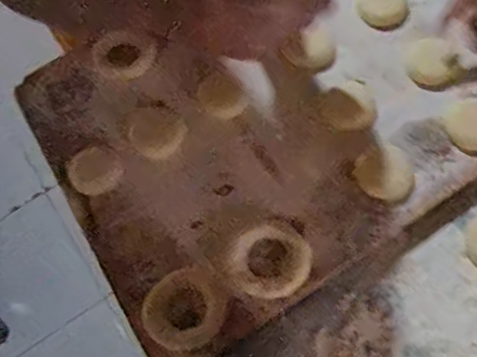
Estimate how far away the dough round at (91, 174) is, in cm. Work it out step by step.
Edge pixels: (65, 171), (124, 171)
True span ≈ 6.5 cm
Apparent span = 124 − 65 = 59 px
Focal length ≈ 550 px
Distance = focal length × true span / apparent span = 550 × 6.5 / 59 = 60.6 cm
